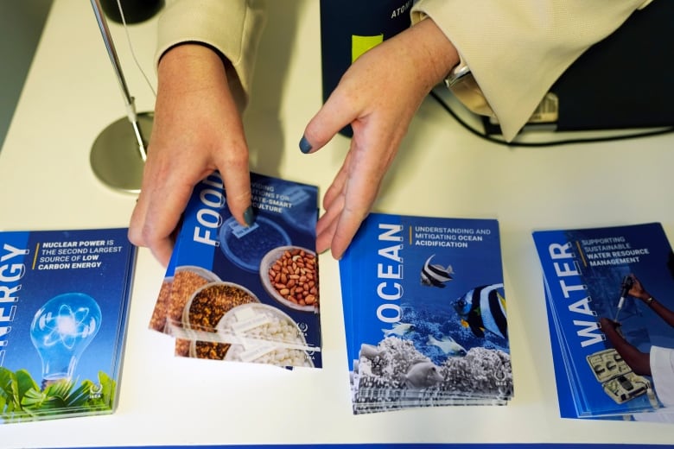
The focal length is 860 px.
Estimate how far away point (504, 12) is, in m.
0.84
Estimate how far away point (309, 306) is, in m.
0.87
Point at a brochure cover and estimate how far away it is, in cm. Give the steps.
Pixel: (426, 313)
Opposite edges: (416, 217), (435, 405)
Size in the image = √((435 - 416)² + (405 - 217)²) = 189 px
Real size ≈ 19.0 cm
Distance = focal length · real size / size in the image = 860 · 19.0 / 189 = 86.5 cm
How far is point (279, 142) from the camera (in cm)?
99.7
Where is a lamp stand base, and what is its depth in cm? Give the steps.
Pixel: (120, 154)
Opposite edges: (111, 187), (138, 114)
Size in the image = √((138 - 111)² + (187 - 114)²) = 78 px
Real size ≈ 8.9 cm
Distance = focal length · real size / size in the image = 860 · 8.9 / 78 = 98.1 cm
